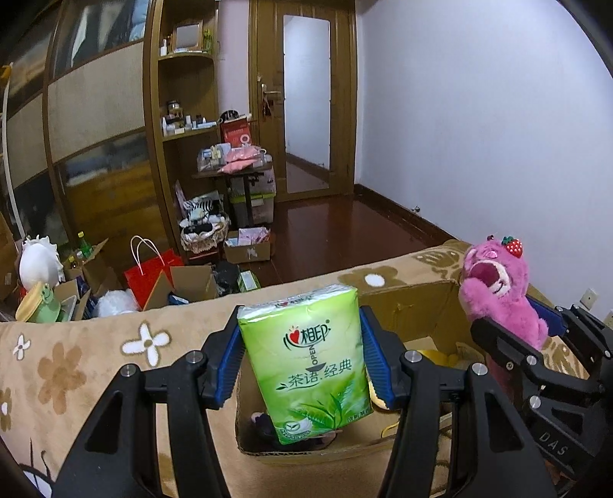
Q: How far away from the viewer does the surface at <457, 222> sit (centimeters)? Round it.
A: 121 cm.
Q: How far away from the viewer does the red paper bag near <153, 272> sit (centimeters)? Round it.
A: 70 cm.
Q: How far away from the viewer does the bear near <498, 291> sit (centimeters)? Round it.
A: 11 cm.
